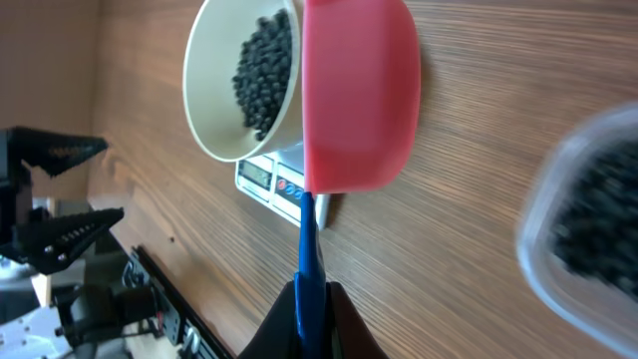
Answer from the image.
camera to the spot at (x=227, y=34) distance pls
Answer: 35 cm.
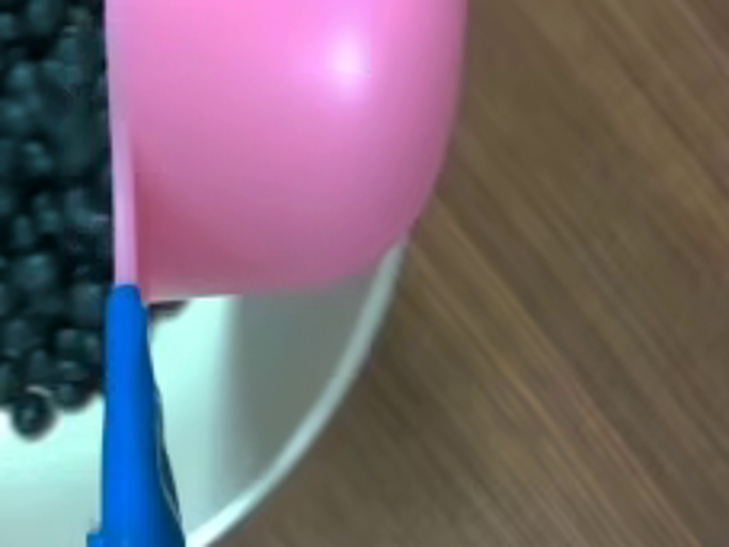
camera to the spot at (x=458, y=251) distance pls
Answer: 29 cm.
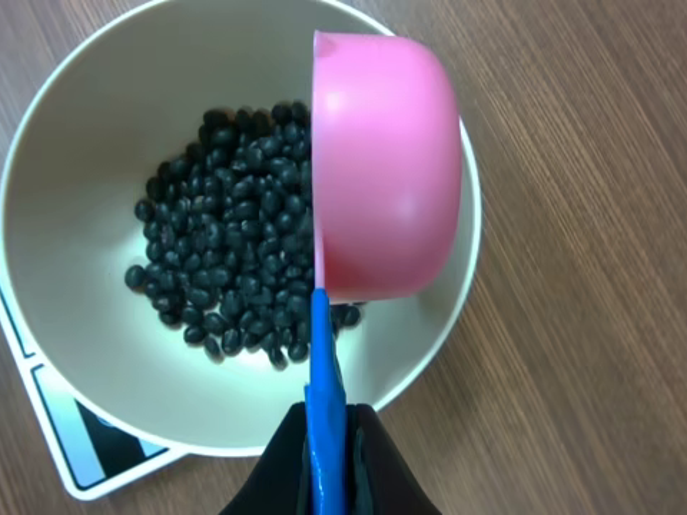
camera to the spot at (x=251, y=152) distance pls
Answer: 21 cm.
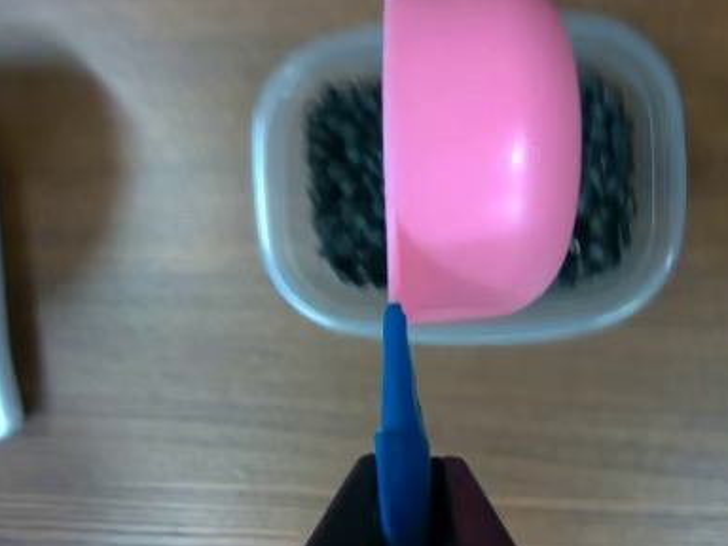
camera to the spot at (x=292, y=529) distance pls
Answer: 34 cm.
